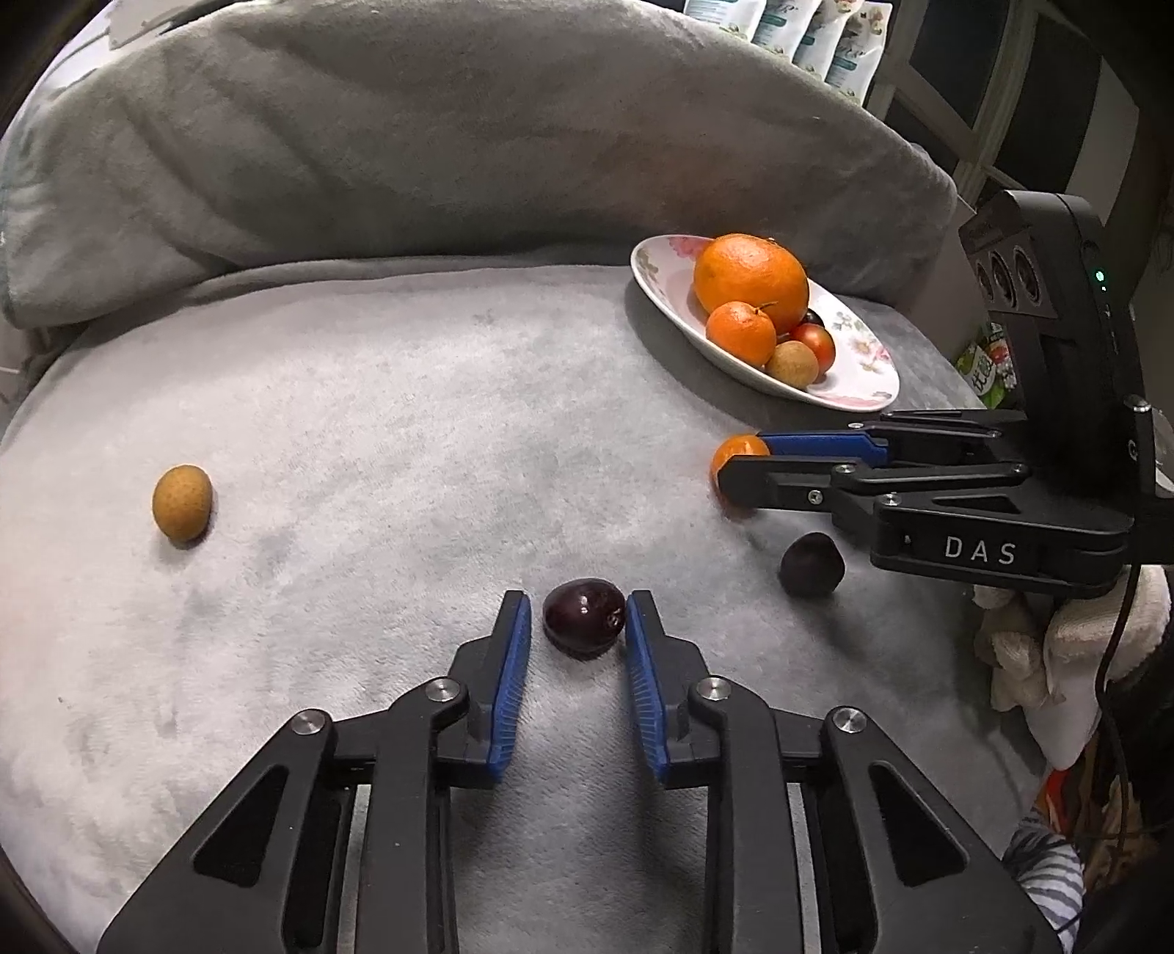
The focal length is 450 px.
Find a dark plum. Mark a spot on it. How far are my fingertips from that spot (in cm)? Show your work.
Where the fingertips would meet: at (578, 605), depth ≈ 13.1 cm
Dark plum: at (585, 615), depth ≈ 11.8 cm
Forward = object depth - fingertip depth = 11.8 - 13.1 = -1.3 cm
Right of the fingertips ≈ 0.2 cm
Down from the fingertips ≈ -0.1 cm
Distance = sqrt(forward^2 + right^2 + down^2) = sqrt((-1.3)^2 + 0.2^2 + (-0.1)^2) = 1.3 cm
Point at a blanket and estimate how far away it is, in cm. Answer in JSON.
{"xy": [404, 412], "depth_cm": 16.9}
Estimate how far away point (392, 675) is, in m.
0.110
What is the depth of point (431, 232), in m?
0.230
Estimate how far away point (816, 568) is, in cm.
14.2
